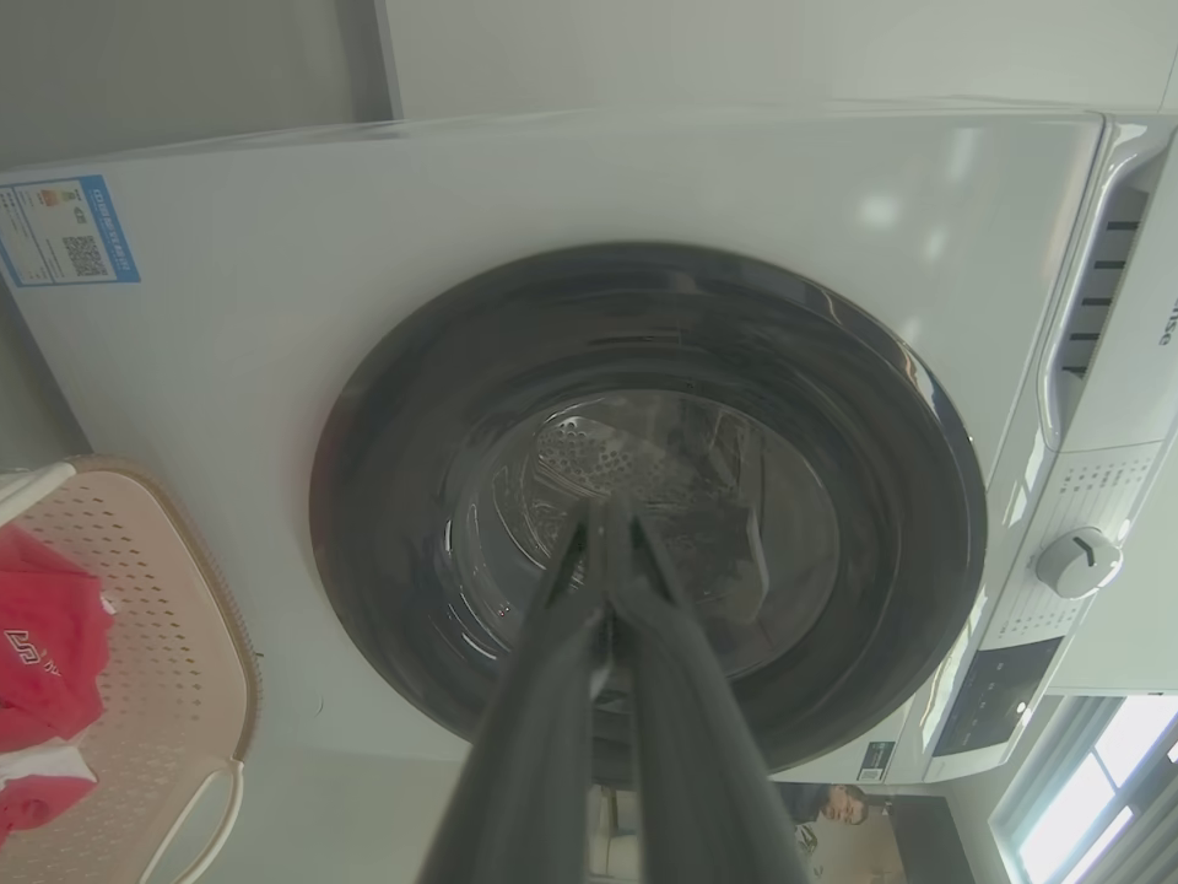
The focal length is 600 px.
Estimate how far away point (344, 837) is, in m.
0.94
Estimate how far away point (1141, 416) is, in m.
0.40
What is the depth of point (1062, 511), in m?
0.43
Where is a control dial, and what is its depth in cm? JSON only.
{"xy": [1077, 562], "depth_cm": 45.2}
